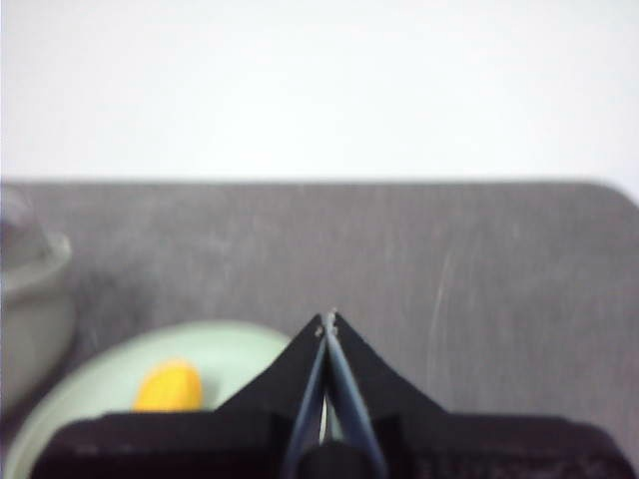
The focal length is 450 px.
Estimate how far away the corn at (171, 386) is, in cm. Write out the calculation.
True span ≈ 4.2 cm
Opposite edges: (140, 386), (202, 386)
Span in the image = 202 - 140 = 62 px
Depth = focal length · true span / span in the image = 450 · 4.2 / 62 = 30.5 cm
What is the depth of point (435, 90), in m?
0.735
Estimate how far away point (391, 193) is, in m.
0.747
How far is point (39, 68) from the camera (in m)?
0.812
